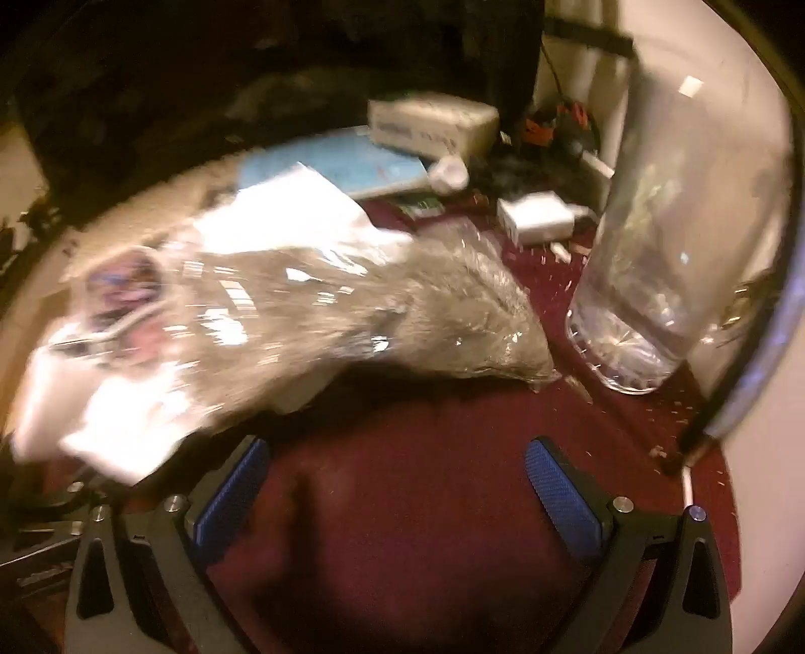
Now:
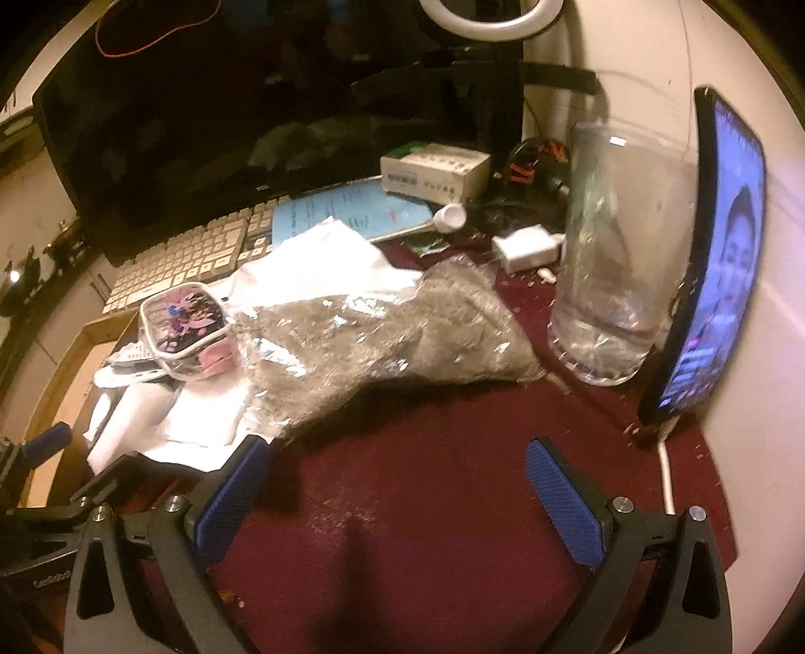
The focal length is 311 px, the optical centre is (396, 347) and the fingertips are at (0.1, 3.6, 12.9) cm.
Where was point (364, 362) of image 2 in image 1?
[328, 333]
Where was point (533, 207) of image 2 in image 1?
[548, 171]
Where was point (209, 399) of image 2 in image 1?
[140, 383]
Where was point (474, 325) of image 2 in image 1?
[480, 302]
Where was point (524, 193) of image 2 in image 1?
[538, 155]
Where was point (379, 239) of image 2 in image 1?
[361, 195]
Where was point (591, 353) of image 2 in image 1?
[617, 353]
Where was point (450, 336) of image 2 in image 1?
[448, 312]
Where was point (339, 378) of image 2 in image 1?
[291, 352]
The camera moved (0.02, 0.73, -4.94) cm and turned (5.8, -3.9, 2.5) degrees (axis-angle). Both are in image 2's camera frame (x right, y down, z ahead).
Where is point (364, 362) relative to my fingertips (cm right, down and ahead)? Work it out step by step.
Same point in image 1: (328, 333)
Lens distortion: small
With the camera's turn undone = (328, 333) rotated by (-5.8, 3.9, -2.5) degrees = (350, 367)
Disparity in x = 350 - 364 = -14 px
Pixels from centre = 350 - 396 = -46 px
Depth = (focal length * move right - pixels from centre * move ahead) / disparity = (311 * 0.02 - (-46) * (-4.94)) / (-14) = (6.22 - 227.24) / (-14) = -221.02 / (-14) = 15.8 cm
Right of the camera = (x - centre x) * depth / focal length = (364 - 396) * 15.8 / 311 = -1.6 cm
Down from the camera = (y - centre y) * depth / focal length = (362 - 347) * 15.8 / 311 = 0.8 cm
Offset = (right, down, depth) - fingertips = (-1.6, 0.8, 15.8) - (0.1, 3.6, 12.9) = (-1.7, -2.8, 2.9) cm
Between the fingers? no
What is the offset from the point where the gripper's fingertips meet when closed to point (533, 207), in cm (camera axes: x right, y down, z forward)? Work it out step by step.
Same point in image 1: (548, 171)
Lens distortion: too large to triangulate
Depth by eye ≈ 25.8 cm
Right of the camera ≈ 13.3 cm
Down from the camera ≈ -13.6 cm
Offset = (right, down, depth) - fingertips = (13.3, -13.6, 25.8) - (0.1, 3.6, 12.9) = (13.2, -17.2, 12.9) cm
Between the fingers? no
